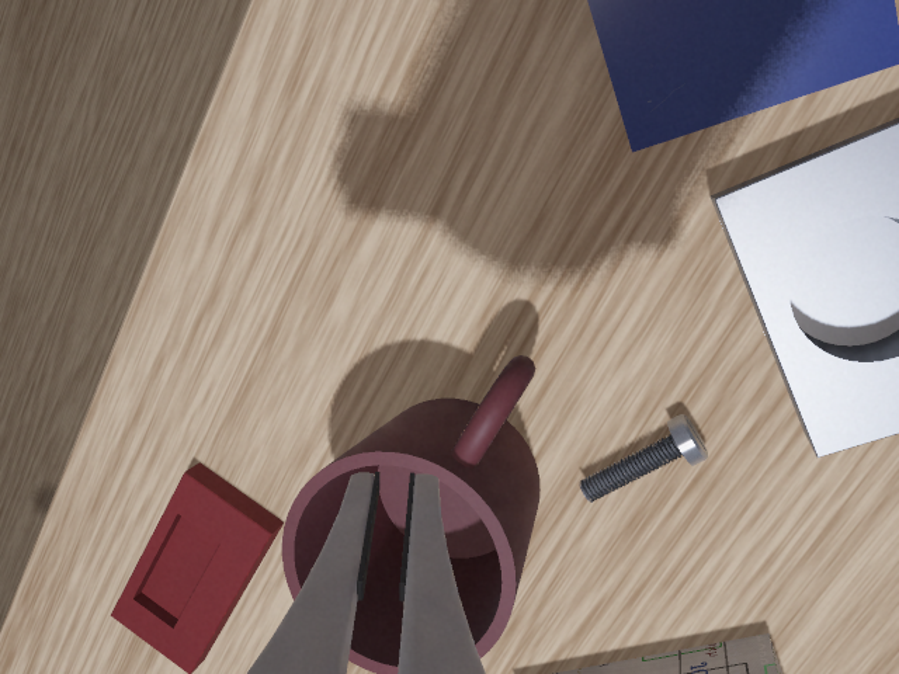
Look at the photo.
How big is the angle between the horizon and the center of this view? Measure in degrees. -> 71
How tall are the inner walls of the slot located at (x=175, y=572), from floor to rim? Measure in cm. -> 0.7
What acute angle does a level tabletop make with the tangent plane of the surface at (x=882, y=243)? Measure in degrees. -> 0
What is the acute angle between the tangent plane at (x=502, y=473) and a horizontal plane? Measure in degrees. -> 87
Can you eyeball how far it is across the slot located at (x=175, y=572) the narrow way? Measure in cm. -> 2.4
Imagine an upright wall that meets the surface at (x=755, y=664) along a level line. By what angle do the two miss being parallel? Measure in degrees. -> 0
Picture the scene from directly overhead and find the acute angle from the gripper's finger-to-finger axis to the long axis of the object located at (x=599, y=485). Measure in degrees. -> 35
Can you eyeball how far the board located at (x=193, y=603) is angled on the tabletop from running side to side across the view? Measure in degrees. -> 59
